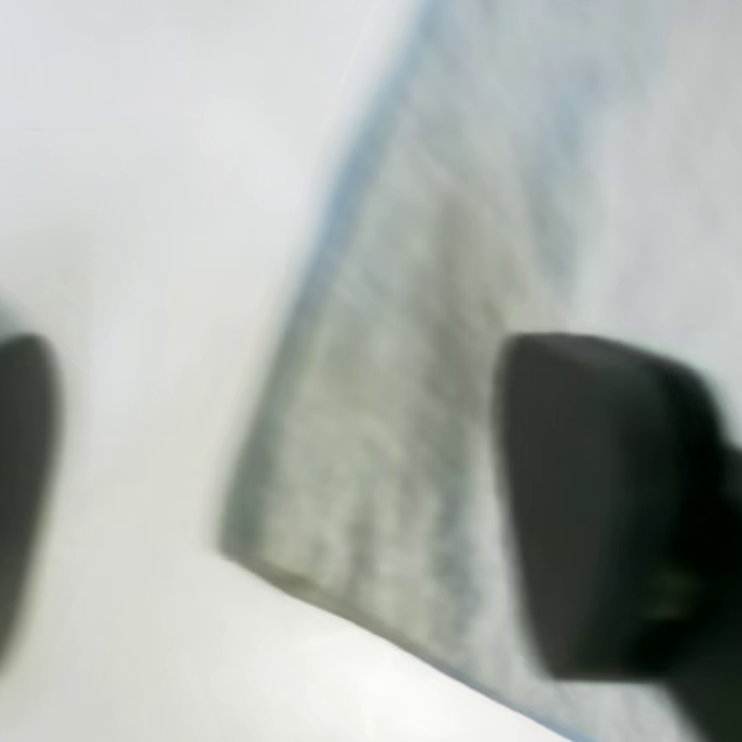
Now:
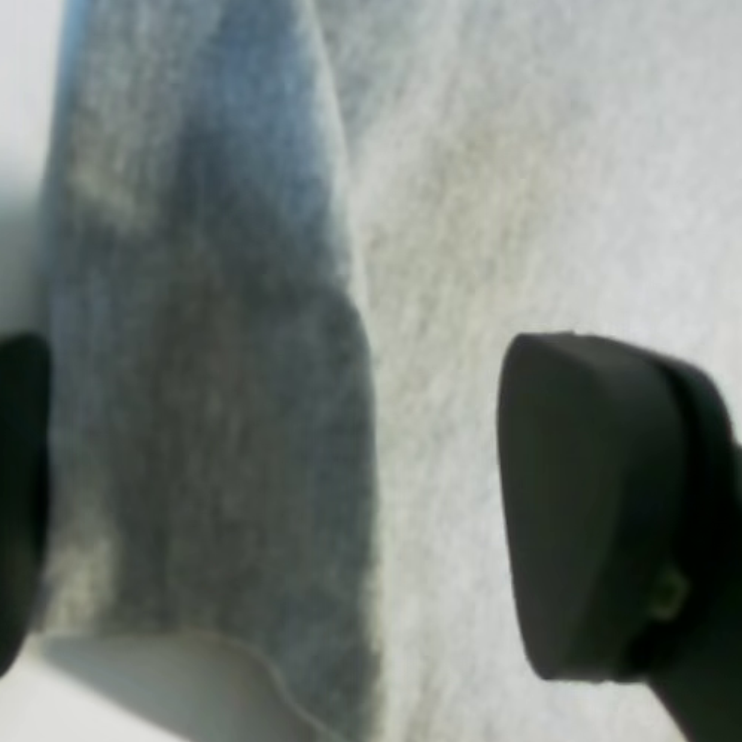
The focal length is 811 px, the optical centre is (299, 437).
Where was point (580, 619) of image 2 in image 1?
on the gripper
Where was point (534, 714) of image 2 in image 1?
out of view
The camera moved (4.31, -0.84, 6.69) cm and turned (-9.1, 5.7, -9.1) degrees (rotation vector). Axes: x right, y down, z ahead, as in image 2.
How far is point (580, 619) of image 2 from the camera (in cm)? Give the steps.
Match in image 1: it moves with the camera, so can't triangulate
Estimated depth ≈ 8.2 cm
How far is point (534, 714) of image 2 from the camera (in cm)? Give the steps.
Match in image 1: out of view, so can't triangulate
Estimated depth ≈ 18.9 cm
